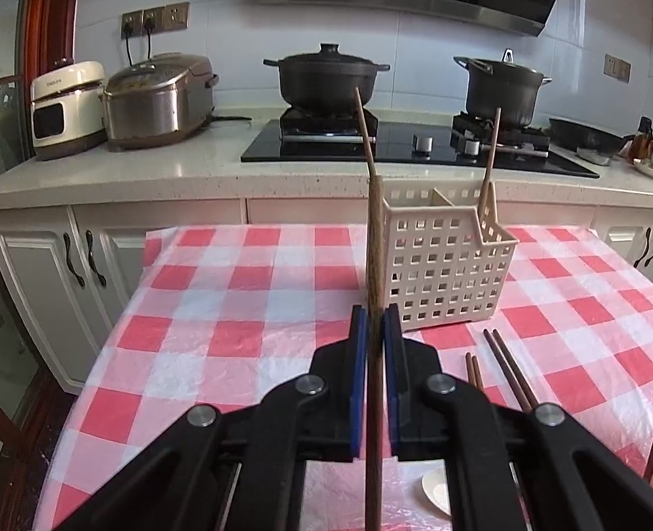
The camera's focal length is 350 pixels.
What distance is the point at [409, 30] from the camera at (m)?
About 0.903 metres.
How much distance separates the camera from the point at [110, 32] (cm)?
Estimated at 83.6 centimetres.
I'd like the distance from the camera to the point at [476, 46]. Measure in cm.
Estimated at 92.3 centimetres.
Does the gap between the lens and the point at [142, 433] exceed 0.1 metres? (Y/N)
Y
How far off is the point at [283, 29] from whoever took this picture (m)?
The depth is 0.898 metres.
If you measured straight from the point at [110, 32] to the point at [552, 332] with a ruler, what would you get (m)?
It's about 1.434 metres.
